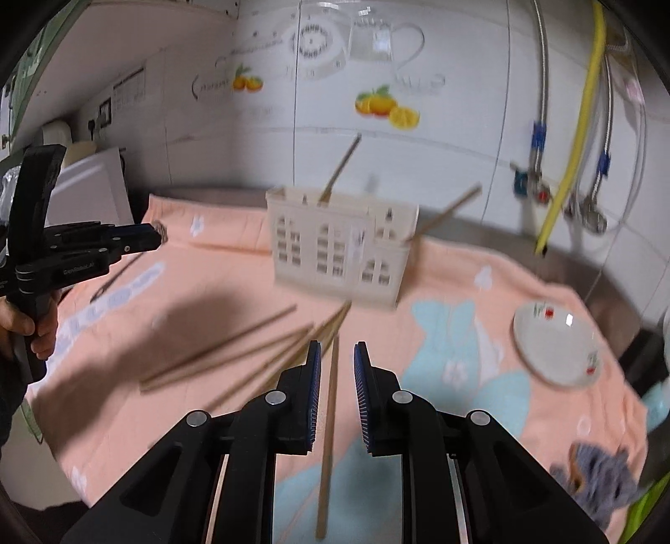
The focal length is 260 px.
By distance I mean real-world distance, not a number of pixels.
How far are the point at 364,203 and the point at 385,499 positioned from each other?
34.8 cm

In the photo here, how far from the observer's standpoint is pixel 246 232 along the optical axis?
1.470 ft

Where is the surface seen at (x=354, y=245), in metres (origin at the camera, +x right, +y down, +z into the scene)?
(0.025, -0.047, 0.312)

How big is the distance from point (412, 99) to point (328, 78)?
0.439 feet

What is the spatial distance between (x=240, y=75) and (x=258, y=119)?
4.00 inches

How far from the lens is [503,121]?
0.871 feet

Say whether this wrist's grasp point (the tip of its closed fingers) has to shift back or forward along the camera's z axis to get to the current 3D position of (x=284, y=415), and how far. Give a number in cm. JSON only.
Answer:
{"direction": "back", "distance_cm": 5.7}

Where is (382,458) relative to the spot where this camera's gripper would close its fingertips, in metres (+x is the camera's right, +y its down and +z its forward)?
(0.044, 0.125, 0.069)

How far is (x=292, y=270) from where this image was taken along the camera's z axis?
0.370 m

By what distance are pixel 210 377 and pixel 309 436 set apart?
0.794ft

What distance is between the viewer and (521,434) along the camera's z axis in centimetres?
19.6

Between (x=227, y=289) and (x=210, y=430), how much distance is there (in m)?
0.349

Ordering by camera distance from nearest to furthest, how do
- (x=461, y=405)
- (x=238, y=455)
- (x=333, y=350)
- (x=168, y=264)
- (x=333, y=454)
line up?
(x=238, y=455) < (x=333, y=454) < (x=461, y=405) < (x=333, y=350) < (x=168, y=264)

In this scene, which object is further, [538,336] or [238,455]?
[538,336]

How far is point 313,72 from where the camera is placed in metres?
0.302

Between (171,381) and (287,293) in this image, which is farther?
(287,293)

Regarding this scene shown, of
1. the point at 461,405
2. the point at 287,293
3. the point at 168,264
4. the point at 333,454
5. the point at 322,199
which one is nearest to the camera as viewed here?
the point at 333,454

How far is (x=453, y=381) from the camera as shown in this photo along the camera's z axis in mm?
269

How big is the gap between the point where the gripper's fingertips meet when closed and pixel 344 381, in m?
0.158

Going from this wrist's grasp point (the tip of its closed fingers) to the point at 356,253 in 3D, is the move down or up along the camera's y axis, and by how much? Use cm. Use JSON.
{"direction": "up", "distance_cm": 7.5}

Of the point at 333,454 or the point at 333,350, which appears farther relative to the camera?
the point at 333,350

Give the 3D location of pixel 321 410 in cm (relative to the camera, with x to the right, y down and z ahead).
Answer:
(-1.2, 12.8, 24.0)

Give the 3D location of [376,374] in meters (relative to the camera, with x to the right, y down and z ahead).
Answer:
(0.017, 0.035, 0.096)

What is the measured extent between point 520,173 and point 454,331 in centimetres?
27.2

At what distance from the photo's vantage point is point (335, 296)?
368 mm

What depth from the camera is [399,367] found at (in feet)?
0.942

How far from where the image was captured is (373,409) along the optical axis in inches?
2.96
